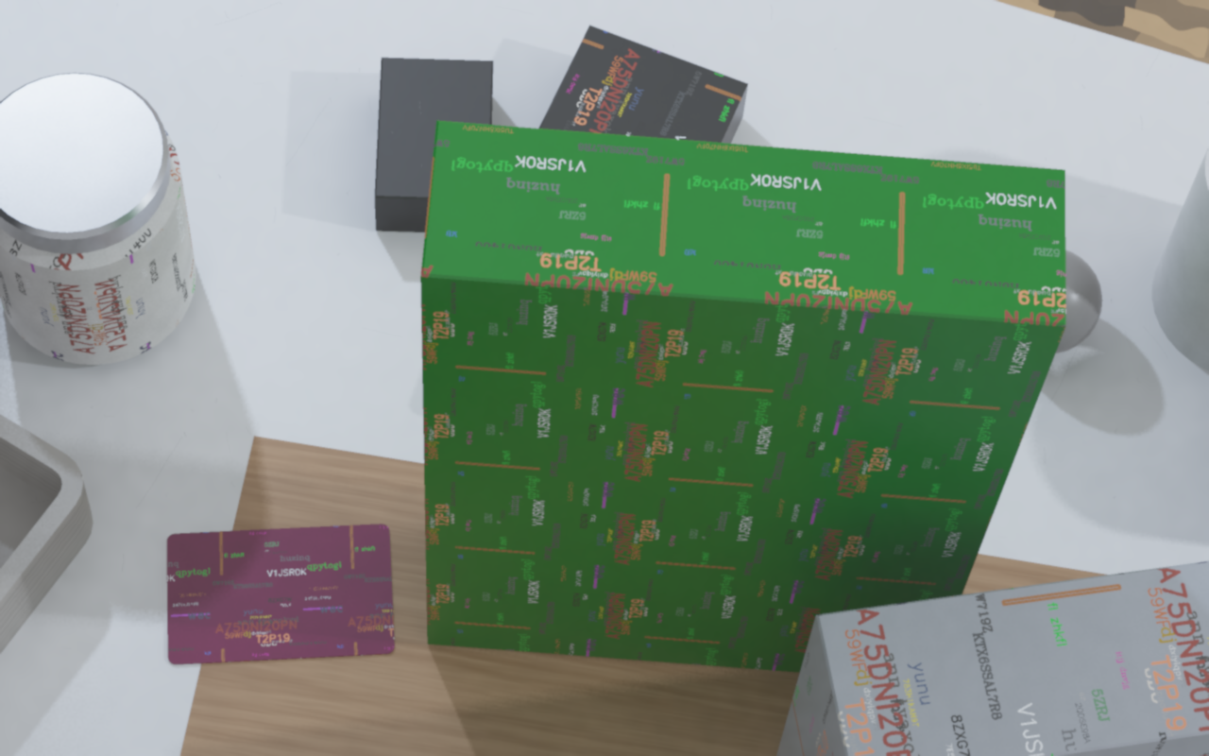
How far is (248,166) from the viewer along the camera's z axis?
4.165 feet

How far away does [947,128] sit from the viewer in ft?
4.24

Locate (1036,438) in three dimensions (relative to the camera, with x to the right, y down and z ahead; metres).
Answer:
(0.172, 0.024, 1.230)

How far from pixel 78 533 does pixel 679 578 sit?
239 mm

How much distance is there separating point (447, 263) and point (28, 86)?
30.7 centimetres

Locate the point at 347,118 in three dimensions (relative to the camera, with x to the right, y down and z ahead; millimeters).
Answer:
(-107, -108, 1282)

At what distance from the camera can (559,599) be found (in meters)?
1.13

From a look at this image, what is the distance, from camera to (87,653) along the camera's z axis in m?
1.17

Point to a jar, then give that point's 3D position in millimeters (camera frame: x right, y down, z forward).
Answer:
[91,220], at (-189, -58, 1136)

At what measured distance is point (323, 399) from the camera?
1224 millimetres

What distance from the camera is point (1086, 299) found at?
1.22 metres

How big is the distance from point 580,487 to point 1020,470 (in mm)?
252

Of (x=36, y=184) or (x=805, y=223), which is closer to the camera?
(x=805, y=223)

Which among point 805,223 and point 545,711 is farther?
point 545,711

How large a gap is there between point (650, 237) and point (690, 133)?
1.103ft

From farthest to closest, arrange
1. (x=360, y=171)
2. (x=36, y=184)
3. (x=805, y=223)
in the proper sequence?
(x=360, y=171) > (x=36, y=184) > (x=805, y=223)

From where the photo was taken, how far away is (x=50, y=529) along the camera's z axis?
115.4 cm

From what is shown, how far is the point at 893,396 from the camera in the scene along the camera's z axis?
3.165 ft
